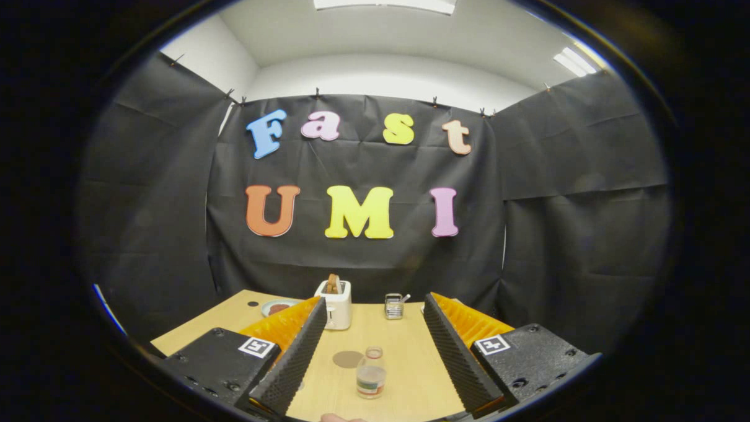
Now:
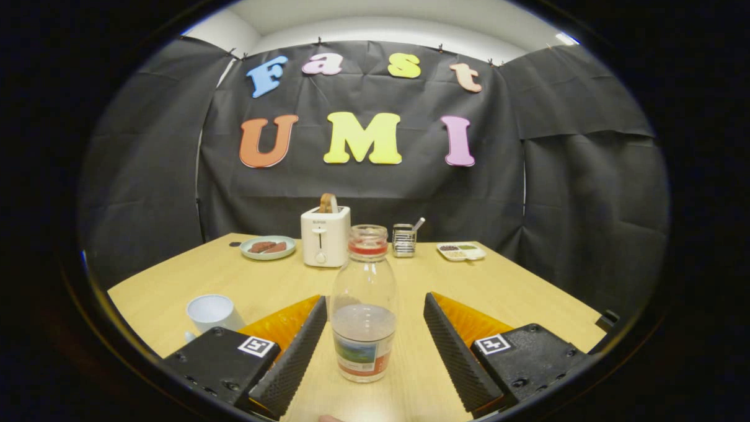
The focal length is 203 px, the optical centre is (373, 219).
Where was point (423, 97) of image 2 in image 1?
[415, 166]
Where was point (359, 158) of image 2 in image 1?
[356, 233]
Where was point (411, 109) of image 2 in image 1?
[403, 181]
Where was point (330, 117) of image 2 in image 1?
[329, 191]
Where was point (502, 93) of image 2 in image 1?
[491, 151]
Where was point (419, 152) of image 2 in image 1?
[409, 226]
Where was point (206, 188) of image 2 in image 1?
[216, 246]
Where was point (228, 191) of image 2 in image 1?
[238, 253]
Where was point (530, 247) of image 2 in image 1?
[507, 294]
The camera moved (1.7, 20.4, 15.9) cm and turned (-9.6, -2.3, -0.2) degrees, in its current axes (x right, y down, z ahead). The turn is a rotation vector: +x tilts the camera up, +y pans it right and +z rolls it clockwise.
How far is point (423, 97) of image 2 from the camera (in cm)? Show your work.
Match in image 1: (415, 166)
Lens distortion: too large to triangulate
Depth by eye ≈ 81.2 cm
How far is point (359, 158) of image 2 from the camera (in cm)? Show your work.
Match in image 1: (356, 233)
Lens distortion: too large to triangulate
Depth by eye ≈ 81.1 cm
